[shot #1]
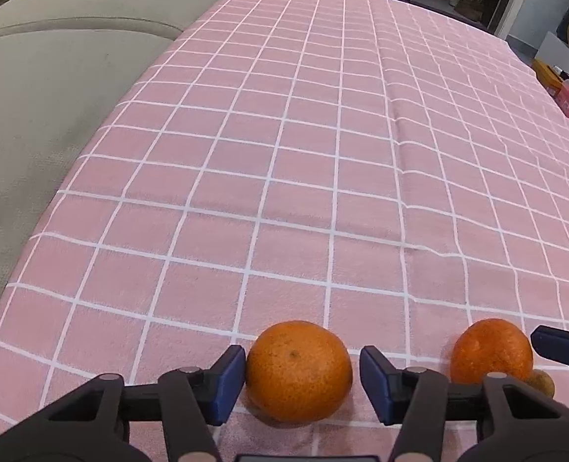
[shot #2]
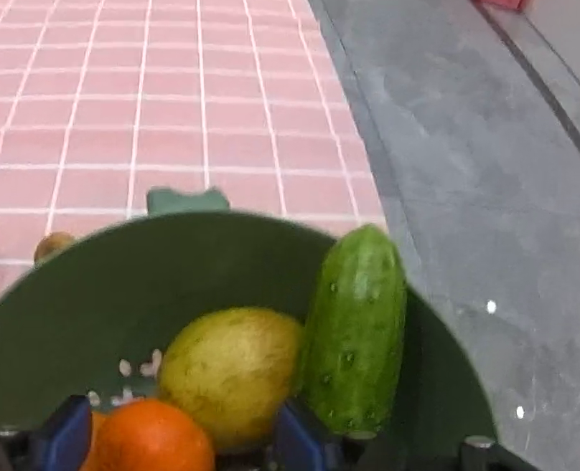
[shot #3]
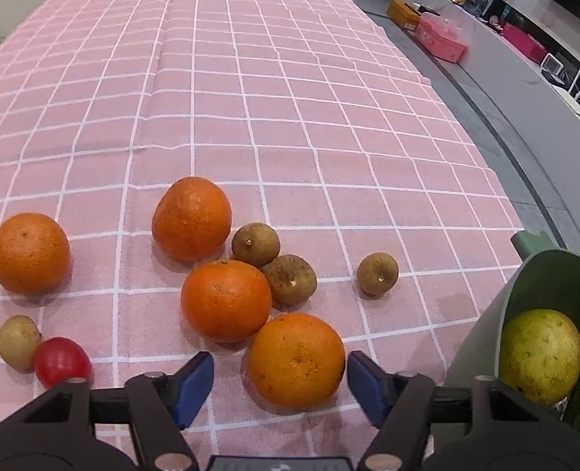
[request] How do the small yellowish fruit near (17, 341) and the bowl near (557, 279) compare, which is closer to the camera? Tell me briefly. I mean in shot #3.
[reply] Looks like the small yellowish fruit.
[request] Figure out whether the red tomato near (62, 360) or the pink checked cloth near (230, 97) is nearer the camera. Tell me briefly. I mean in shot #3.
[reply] Pretty sure it's the red tomato.
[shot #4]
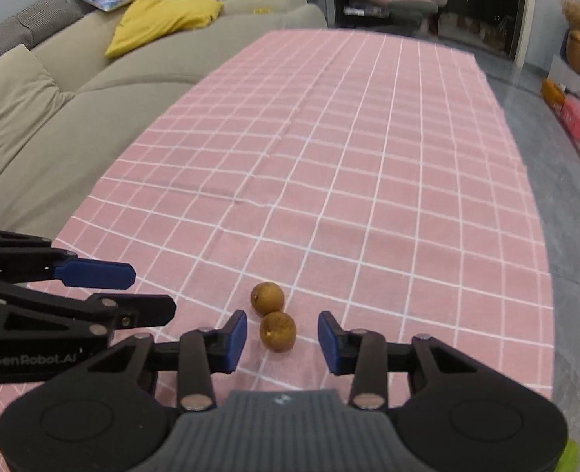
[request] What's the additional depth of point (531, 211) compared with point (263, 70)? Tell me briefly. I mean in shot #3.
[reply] Roughly 0.70 m farther from the camera.
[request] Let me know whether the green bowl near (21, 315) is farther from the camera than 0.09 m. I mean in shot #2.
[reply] Yes.
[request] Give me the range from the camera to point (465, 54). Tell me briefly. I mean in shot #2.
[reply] Approximately 1.43 m.
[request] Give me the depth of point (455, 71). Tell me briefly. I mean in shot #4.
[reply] That's 0.49 m.
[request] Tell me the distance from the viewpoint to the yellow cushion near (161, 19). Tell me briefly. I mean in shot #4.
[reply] That's 0.84 m.
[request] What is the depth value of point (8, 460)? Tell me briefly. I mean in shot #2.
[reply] Approximately 0.07 m.
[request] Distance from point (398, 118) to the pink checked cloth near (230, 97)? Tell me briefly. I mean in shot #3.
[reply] Looks like 0.17 m.
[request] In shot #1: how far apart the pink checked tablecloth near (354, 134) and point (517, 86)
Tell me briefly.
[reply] They're about 0.41 m apart.
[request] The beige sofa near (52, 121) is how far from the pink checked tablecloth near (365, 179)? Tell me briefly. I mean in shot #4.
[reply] Just about 0.85 m.
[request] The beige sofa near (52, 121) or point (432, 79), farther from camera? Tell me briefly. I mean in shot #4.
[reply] the beige sofa near (52, 121)
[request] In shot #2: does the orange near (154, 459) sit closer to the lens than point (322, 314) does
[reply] Yes.
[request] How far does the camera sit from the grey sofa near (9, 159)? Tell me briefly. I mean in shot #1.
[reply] About 0.26 m.
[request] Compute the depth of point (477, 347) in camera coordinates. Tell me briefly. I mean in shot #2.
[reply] Looks like 0.81 m.
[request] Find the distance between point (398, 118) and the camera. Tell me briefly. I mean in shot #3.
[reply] Point (398, 118) sits about 0.35 m away.
